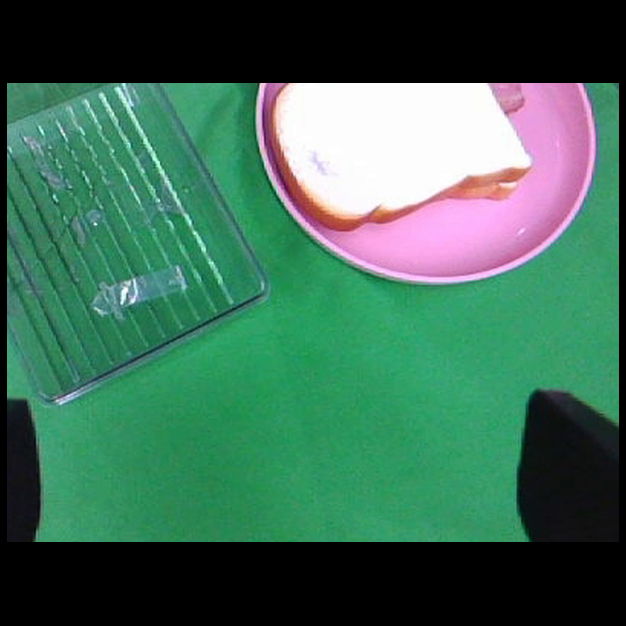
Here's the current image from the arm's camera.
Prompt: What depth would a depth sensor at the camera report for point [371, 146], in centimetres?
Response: 42.6 cm

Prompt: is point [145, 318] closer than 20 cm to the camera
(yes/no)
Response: no

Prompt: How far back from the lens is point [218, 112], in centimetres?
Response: 47.5 cm

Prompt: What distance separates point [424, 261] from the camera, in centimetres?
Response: 46.3 cm

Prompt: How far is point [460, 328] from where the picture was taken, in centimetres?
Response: 46.7 cm

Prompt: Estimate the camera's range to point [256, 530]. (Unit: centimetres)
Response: 42.7 cm

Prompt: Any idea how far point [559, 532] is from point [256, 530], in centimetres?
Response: 33.3 cm

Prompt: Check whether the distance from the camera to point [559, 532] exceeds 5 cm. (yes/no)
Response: yes

